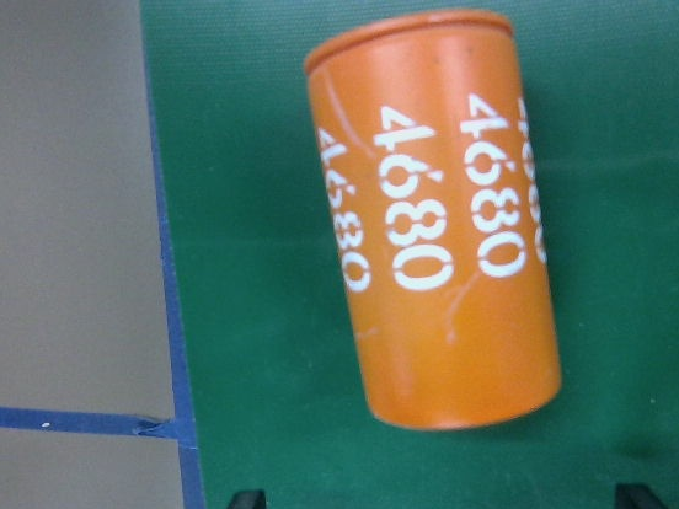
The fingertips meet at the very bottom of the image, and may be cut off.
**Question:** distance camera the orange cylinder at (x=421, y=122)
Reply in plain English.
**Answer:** Measured from the camera, the orange cylinder is 10.6 centimeters away.

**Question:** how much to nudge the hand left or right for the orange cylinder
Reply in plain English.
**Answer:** The side offset from the fingertips to the orange cylinder works out to 0.7 centimeters left.

